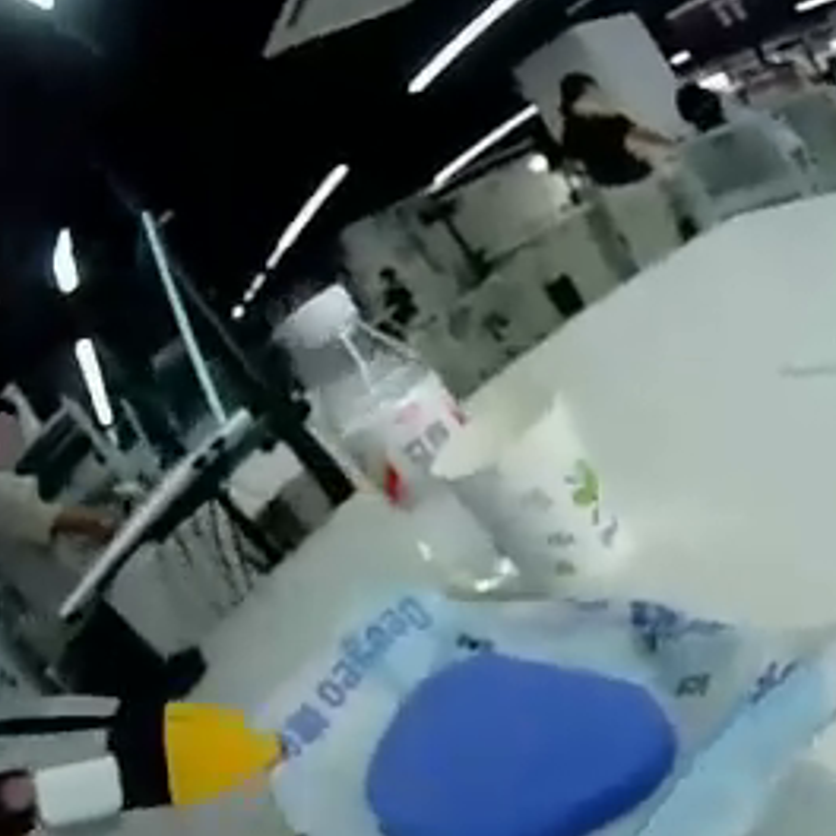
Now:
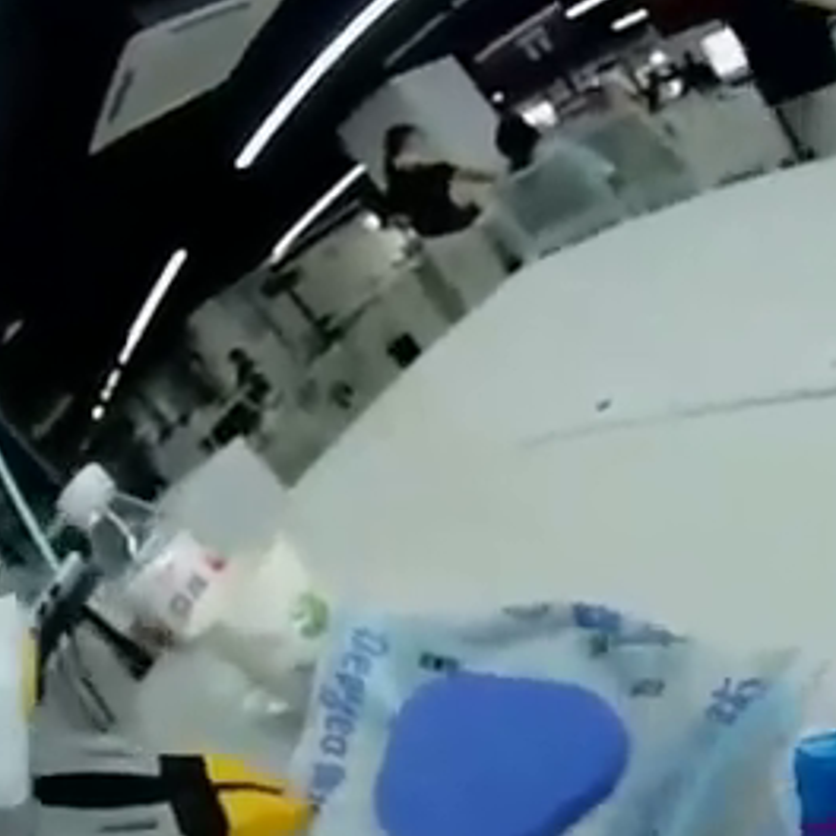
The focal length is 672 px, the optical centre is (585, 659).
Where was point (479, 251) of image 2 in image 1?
[656, 205]
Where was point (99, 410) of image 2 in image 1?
[240, 309]
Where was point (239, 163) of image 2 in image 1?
[411, 87]
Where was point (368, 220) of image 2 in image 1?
[536, 161]
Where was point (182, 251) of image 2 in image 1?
[342, 167]
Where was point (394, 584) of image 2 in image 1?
[640, 481]
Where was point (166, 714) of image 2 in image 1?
[326, 589]
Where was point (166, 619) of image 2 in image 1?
[394, 466]
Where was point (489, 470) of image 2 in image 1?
[744, 389]
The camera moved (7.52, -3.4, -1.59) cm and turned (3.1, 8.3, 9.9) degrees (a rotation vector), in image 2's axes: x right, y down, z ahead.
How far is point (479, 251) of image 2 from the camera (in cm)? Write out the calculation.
Same point in image 1: (656, 205)
Lens distortion: too large to triangulate
Depth by eye ≈ 303.5 cm
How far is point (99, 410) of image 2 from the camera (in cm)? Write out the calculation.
Same point in image 1: (240, 309)
Lens distortion: too large to triangulate
Depth by eye ≈ 381.6 cm
